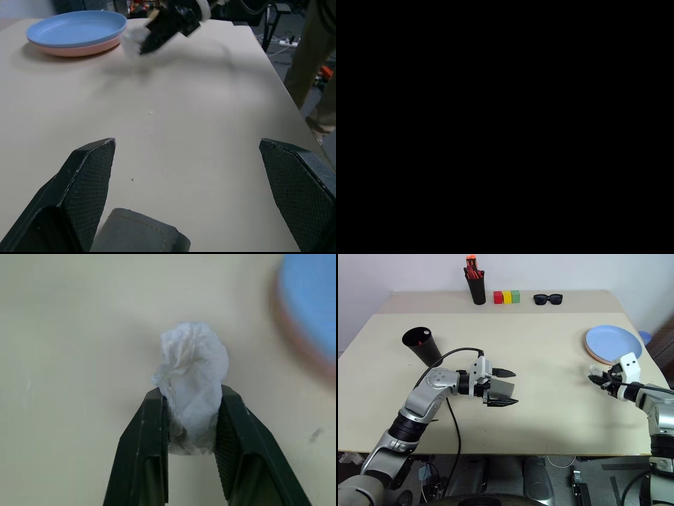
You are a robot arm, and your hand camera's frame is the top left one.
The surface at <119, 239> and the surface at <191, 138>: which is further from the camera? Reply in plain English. That's the surface at <191, 138>.
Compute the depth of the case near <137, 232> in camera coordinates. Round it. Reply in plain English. About 13 centimeters from the camera.
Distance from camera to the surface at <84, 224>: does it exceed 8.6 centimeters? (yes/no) no
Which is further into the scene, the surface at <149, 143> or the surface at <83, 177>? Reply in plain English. Probably the surface at <149, 143>.
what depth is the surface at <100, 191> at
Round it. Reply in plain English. Its depth is about 8 centimeters.
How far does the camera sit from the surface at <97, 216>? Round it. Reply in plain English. Roughly 8 centimeters.
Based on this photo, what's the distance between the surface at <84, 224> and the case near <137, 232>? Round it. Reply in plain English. roughly 7 centimeters
